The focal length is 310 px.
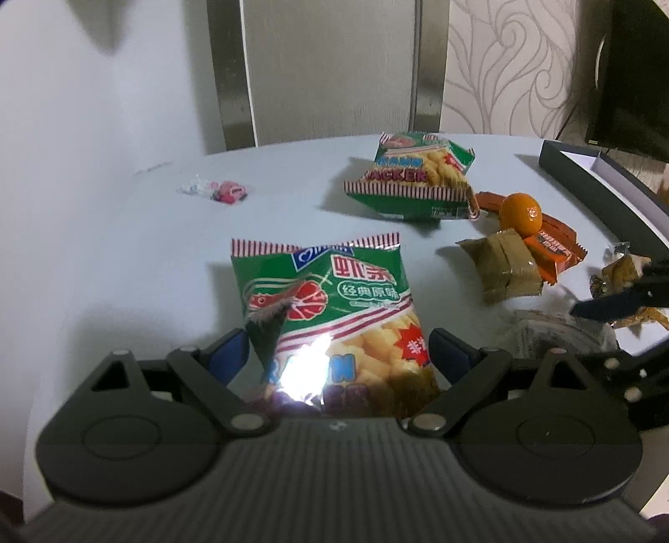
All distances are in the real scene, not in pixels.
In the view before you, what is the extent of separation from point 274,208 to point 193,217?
0.083m

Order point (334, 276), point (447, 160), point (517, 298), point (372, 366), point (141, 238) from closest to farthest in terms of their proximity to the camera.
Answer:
point (372, 366) < point (334, 276) < point (517, 298) < point (447, 160) < point (141, 238)

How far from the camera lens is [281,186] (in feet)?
1.065

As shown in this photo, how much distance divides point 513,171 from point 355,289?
358 millimetres

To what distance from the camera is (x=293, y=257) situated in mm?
152

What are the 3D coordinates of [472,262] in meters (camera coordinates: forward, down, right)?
(0.234, 0.003, 0.106)

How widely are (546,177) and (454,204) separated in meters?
0.252

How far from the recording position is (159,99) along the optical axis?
431 mm

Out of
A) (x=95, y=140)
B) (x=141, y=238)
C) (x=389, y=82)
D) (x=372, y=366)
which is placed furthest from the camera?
(x=389, y=82)

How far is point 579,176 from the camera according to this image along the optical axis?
0.311 meters

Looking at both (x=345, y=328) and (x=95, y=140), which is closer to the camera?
(x=345, y=328)

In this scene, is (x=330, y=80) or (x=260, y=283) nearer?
(x=260, y=283)

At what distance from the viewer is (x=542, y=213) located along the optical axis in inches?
10.55

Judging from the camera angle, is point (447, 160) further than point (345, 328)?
Yes

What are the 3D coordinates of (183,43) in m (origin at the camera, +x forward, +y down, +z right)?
(0.379, -0.361, -0.262)

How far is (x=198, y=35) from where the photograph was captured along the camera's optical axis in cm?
37.8

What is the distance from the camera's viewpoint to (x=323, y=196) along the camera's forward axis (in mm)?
306

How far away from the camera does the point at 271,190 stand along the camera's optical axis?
317 mm

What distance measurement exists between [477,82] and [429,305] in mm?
553

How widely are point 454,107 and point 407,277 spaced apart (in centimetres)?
50.2

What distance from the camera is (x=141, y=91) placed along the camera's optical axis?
41.0 centimetres

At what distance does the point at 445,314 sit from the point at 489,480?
16.1 cm

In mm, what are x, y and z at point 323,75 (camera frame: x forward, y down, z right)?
(435, -292, -26)
